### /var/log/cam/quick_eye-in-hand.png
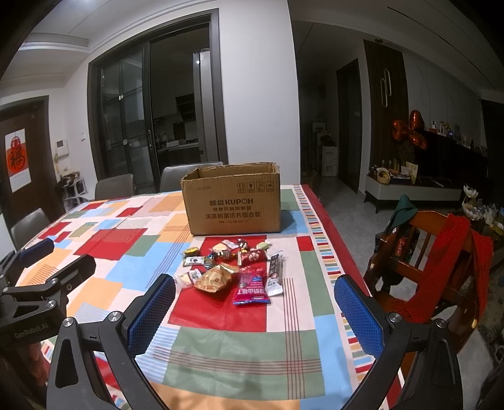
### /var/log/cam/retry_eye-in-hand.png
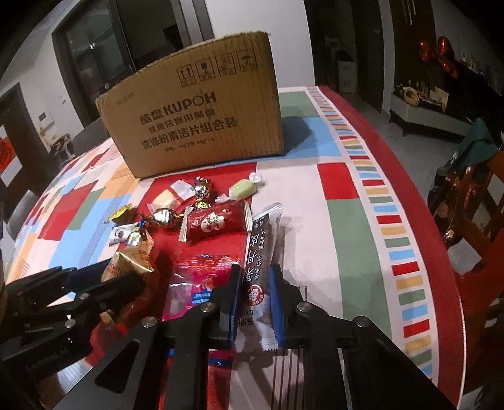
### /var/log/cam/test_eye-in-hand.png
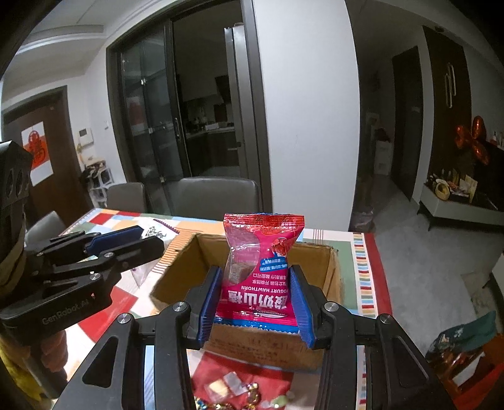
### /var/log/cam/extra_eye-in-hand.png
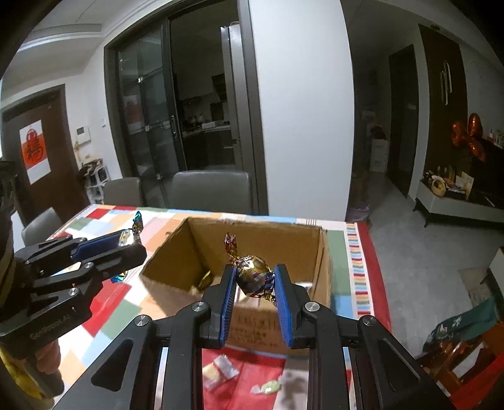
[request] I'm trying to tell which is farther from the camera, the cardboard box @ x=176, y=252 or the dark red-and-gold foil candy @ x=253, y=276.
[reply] the cardboard box
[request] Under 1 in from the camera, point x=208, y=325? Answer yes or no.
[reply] no
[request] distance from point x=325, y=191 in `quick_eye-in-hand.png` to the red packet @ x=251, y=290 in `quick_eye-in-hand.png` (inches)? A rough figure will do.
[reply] about 112 in
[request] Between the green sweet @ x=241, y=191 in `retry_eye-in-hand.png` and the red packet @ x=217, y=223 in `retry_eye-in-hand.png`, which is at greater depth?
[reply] the green sweet
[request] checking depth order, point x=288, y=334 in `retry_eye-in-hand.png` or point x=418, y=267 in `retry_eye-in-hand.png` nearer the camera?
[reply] point x=288, y=334 in `retry_eye-in-hand.png`
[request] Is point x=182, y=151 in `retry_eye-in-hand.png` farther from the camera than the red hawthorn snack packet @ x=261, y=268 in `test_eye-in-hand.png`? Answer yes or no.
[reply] yes
